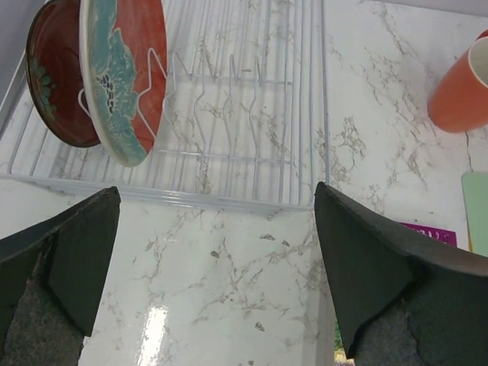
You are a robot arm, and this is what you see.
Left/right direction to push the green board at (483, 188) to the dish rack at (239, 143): left.
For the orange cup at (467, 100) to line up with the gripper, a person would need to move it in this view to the left.
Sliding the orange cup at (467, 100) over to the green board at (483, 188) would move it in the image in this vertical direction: down.
